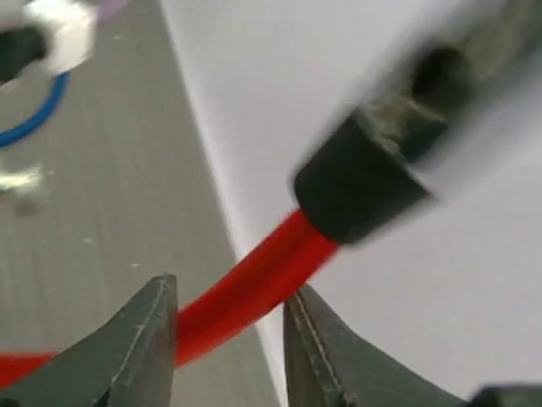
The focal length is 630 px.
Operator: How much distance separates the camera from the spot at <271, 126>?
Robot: 79.0 centimeters.
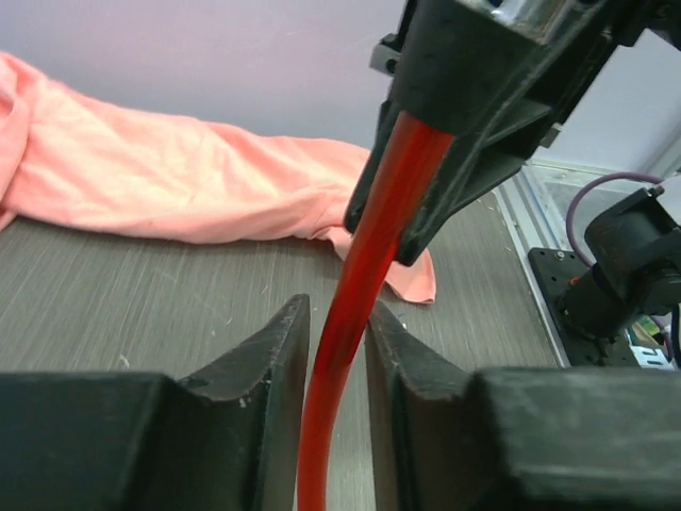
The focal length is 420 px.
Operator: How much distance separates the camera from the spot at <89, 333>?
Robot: 34.8 centimeters.
